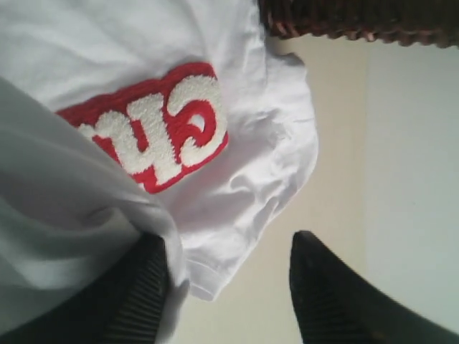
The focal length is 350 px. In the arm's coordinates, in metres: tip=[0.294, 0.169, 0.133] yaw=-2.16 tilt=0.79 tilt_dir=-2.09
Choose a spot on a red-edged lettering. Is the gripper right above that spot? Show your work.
Red-edged lettering: pixel (158, 130)
Spot straight below the gripper: (60, 161)
Offset right in the picture ≈ 0.066 m
Offset up in the picture ≈ 0.011 m
Picture right, in the arm's axes = (cos(yaw), sin(yaw)) = (cos(-2.16), sin(-2.16)) = (-0.556, -0.831)
Picture up, in the arm's axes = (-sin(yaw), cos(yaw)) = (0.831, -0.556)
Move = offset right · picture right + offset up · picture up = 0.066 · (-0.556, -0.831) + 0.011 · (0.831, -0.556) = (-0.028, -0.061) m
New position = tip + move = (0.294, 0.169) + (-0.028, -0.061) = (0.266, 0.108) m
Distance to move = √((-0.028)² + (-0.061)²) = 0.067 m
Lined up (within 0.02 m)? 0.067 ≥ 0.02, so no
